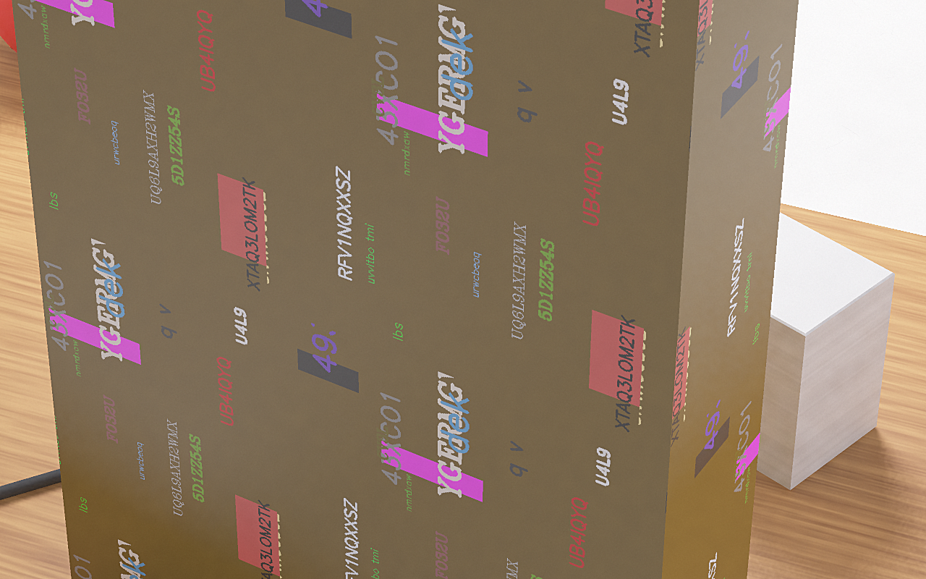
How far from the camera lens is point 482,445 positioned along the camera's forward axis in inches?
31.67

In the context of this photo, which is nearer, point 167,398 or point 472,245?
point 472,245

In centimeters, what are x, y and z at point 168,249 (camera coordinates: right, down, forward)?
(-8.4, -1.1, 83.0)

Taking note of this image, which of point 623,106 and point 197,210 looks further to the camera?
point 197,210

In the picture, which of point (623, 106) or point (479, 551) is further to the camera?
point (479, 551)

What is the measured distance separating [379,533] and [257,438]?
4.6cm

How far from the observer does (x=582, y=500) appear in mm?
795

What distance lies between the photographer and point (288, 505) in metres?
0.863

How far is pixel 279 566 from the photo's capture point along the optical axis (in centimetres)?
88.1

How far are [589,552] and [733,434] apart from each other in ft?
0.170

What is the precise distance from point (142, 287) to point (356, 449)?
7.9 centimetres

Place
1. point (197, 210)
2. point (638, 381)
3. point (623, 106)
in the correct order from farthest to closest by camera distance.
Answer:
point (197, 210) → point (638, 381) → point (623, 106)

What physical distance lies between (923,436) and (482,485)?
0.819 feet

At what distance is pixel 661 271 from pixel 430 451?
0.114m

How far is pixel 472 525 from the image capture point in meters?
0.824

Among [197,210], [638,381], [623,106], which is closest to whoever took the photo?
[623,106]

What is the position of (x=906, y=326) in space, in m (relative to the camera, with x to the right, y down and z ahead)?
(0.162, 0.013, 1.059)

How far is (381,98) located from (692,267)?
9.2 cm

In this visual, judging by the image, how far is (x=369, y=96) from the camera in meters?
0.756

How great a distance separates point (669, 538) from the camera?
78.9 centimetres

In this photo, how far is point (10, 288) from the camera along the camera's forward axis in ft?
3.520

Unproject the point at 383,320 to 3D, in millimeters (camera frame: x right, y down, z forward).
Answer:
(-22, 8, 798)

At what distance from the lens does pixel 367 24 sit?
74.3 centimetres
